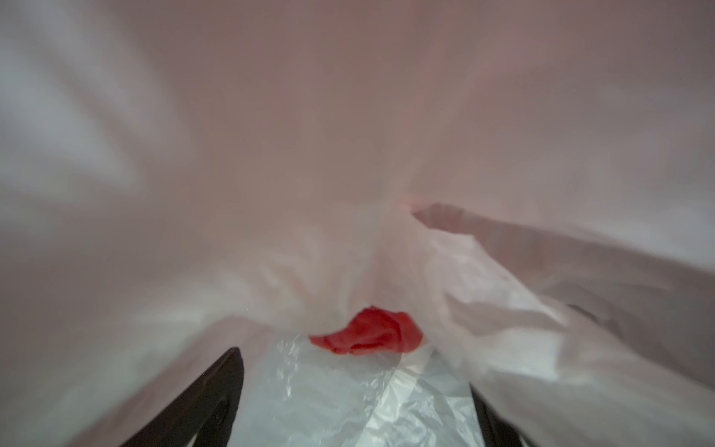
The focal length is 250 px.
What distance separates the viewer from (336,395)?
16.9 cm

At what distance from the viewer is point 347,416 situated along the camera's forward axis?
0.533ft

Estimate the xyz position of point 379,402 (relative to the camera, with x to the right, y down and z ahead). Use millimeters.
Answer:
(17, 107, 157)

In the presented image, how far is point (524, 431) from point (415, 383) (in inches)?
3.72

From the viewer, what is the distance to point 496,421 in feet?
0.266

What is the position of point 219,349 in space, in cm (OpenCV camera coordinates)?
(-11.3, 10.2, 21.1)

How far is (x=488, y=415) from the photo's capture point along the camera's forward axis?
8.3 cm

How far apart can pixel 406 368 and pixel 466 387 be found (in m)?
0.034

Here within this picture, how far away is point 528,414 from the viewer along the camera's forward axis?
0.212 feet

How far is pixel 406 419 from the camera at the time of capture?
0.486ft

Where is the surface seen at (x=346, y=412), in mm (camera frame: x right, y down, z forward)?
(-5, 118, 163)

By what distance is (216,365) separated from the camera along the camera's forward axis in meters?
0.081

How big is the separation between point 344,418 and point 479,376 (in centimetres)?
11.3

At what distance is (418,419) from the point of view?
0.478ft

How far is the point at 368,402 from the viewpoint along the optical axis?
0.159 metres
